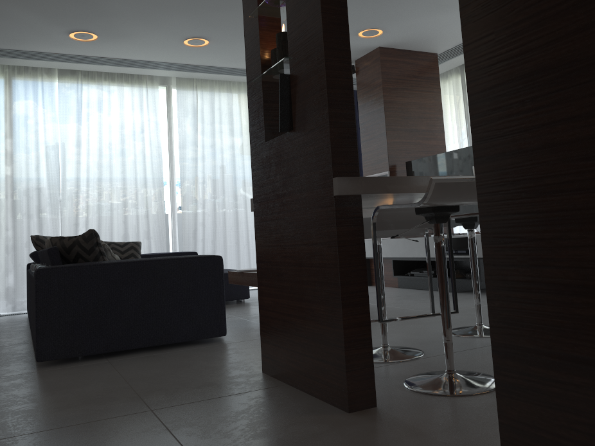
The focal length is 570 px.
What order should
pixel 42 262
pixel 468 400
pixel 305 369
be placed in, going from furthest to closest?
pixel 42 262 > pixel 305 369 > pixel 468 400

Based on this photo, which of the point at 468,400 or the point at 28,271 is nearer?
the point at 468,400

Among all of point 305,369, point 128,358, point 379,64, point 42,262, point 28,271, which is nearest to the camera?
point 305,369

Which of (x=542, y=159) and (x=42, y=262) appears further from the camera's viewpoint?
(x=42, y=262)

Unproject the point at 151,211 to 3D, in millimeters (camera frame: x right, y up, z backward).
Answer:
(-1673, 139, -6554)

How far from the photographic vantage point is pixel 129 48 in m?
5.56

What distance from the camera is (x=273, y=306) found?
238 centimetres

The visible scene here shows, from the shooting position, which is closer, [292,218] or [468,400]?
[468,400]

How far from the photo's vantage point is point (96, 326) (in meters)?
3.05

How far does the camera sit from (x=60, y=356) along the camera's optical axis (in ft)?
9.75

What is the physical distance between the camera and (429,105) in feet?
20.3

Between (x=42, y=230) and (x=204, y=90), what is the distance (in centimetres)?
243

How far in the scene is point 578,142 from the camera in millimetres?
1051

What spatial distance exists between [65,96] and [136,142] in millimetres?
890

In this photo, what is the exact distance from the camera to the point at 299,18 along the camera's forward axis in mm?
2051

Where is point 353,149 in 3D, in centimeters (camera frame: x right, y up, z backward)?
(19, 25, -193)

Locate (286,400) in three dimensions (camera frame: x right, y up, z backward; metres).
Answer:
(-0.04, -0.63, -2.07)

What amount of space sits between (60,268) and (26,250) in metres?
3.35

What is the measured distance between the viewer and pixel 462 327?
127 inches

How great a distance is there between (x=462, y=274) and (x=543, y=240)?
13.3 ft

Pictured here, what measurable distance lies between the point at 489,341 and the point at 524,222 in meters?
1.84

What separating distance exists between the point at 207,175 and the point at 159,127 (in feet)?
2.60

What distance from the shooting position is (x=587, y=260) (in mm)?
1054
